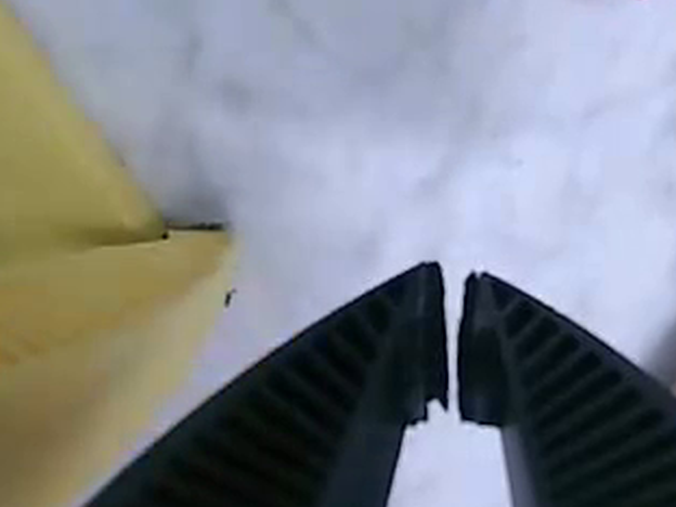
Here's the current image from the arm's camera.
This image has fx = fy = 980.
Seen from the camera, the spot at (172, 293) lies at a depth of 0.13 m.
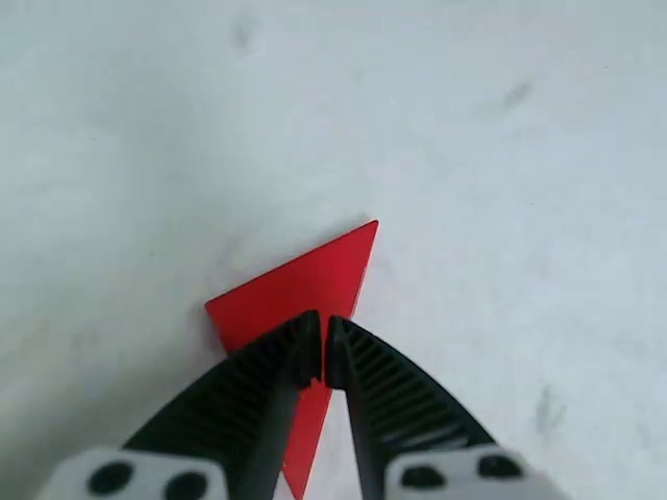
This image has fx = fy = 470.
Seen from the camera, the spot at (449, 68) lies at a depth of 0.22 m.
